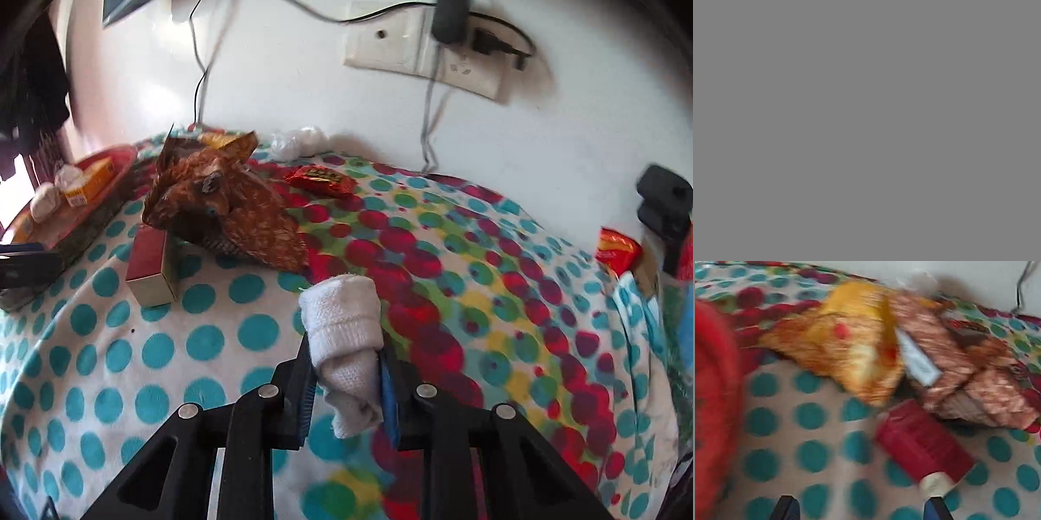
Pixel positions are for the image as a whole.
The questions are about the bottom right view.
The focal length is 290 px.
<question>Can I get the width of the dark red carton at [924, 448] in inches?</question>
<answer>Approx. 1.5 inches.</answer>
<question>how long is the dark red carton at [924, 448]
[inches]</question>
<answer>Approx. 2.4 inches.</answer>
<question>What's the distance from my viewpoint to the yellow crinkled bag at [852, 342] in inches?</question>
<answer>Approx. 8.6 inches.</answer>
